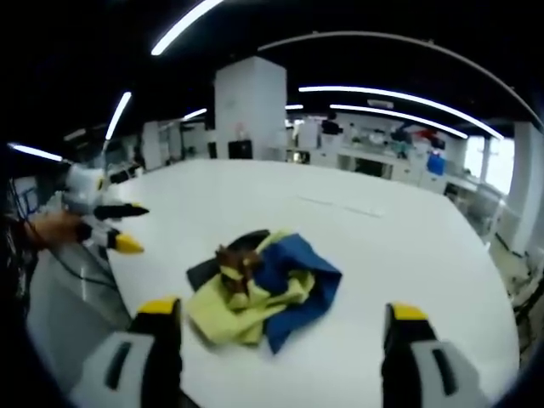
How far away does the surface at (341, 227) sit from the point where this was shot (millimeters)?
about 429 millimeters
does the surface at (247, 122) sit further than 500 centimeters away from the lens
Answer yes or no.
no
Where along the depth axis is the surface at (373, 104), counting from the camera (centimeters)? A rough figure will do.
about 475 centimeters
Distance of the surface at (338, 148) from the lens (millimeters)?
about 2337 millimeters
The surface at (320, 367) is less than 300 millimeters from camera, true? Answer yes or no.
yes
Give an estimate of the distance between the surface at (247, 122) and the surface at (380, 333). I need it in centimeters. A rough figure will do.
about 317 centimeters
